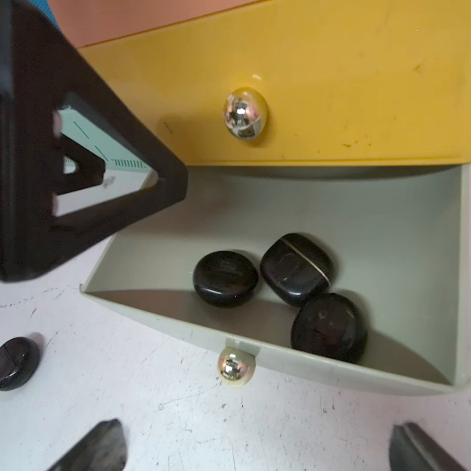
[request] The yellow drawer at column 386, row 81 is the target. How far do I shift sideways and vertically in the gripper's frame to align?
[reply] Right 5.2 centimeters and up 9.7 centimeters
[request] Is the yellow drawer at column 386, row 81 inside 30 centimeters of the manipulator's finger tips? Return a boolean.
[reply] True
